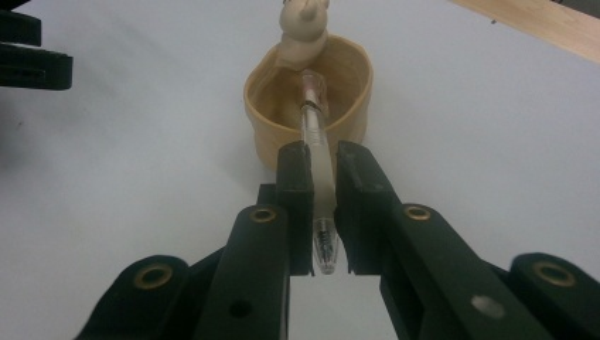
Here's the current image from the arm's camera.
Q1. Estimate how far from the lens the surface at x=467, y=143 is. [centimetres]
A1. It's roughly 23.9 centimetres from the lens.

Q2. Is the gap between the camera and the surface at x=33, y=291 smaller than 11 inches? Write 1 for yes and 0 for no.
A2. 1

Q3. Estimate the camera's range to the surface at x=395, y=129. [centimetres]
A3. The surface at x=395, y=129 sits about 24.6 centimetres away.

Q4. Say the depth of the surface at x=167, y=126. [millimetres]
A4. Around 251 millimetres.

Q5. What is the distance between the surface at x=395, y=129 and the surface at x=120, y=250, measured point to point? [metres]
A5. I get 0.218 metres.

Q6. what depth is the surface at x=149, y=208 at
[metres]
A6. About 0.218 metres from the camera.

